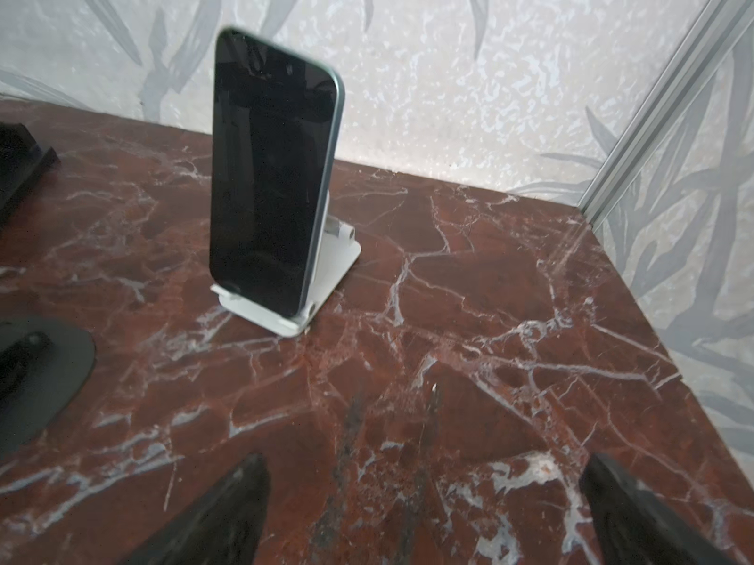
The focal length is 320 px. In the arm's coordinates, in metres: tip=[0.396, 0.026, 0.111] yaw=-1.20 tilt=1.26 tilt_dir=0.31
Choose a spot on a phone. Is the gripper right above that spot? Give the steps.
Phone: at (270, 180)
Going straight down, the gripper lands at: (377, 538)
Offset right in the picture ≈ -0.086 m
Offset up in the picture ≈ 0.140 m
Picture right, in the arm's axes = (cos(yaw), sin(yaw)) = (cos(-1.20), sin(-1.20)) = (0.362, -0.932)
Picture up, in the arm's axes = (-sin(yaw), cos(yaw)) = (0.932, 0.362)
Move = offset right × picture right + offset up × picture up = -0.086 × (0.362, -0.932) + 0.140 × (0.932, 0.362) = (0.099, 0.131) m
New position = tip + move = (0.396, 0.026) + (0.099, 0.131) = (0.495, 0.157) m
Length of the move = √(0.099² + 0.131²) = 0.164 m
Lined up (within 0.02 m)? 0.164 ≥ 0.02, so no
